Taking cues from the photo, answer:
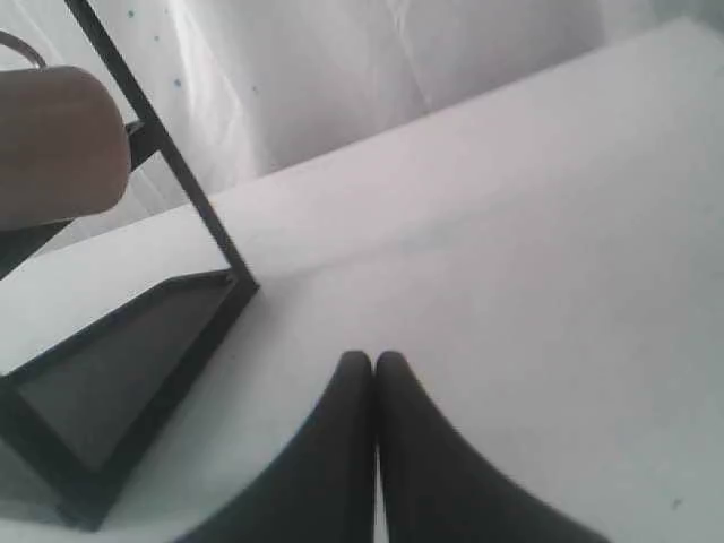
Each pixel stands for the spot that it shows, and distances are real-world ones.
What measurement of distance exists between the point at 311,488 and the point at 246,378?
38.7 centimetres

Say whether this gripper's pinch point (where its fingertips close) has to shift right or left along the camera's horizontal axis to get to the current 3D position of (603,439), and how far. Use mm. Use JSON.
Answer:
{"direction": "right", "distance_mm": 123}

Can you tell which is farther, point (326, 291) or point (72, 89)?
point (326, 291)

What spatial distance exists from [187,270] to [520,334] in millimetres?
407

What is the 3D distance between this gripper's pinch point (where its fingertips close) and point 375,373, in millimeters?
18

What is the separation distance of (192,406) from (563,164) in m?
0.380

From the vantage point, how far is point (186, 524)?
348 mm

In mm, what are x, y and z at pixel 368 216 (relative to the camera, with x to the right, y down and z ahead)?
(8, -34, 578)

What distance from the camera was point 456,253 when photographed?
466 millimetres

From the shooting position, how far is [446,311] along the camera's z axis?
0.414 meters

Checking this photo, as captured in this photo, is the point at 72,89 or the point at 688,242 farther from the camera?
the point at 688,242

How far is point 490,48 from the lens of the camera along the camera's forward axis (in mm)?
725

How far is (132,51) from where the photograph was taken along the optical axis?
2.560 ft

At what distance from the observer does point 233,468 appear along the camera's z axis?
0.370m

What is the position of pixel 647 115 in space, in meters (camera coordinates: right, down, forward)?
(0.265, -0.123, 0.519)

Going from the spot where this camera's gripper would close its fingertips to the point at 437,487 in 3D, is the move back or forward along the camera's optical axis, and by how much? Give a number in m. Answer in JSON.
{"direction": "back", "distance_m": 0.051}

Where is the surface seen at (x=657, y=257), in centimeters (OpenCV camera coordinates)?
(19.7, 0.5, 37.3)

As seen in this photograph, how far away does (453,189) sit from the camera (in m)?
0.553

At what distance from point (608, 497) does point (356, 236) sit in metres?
0.337

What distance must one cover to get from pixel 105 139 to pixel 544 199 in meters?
0.341

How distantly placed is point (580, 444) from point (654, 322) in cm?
9.2

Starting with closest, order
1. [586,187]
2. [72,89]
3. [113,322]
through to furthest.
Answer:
1. [72,89]
2. [586,187]
3. [113,322]

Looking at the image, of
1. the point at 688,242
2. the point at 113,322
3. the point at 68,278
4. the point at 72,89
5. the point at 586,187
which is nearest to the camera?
the point at 72,89

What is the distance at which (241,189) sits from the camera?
0.793 m

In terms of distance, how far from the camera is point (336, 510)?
6.4 cm

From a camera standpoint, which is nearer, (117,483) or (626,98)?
(117,483)

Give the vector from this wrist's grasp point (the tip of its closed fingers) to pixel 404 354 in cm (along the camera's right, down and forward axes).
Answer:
(2.9, 4.1, 27.3)
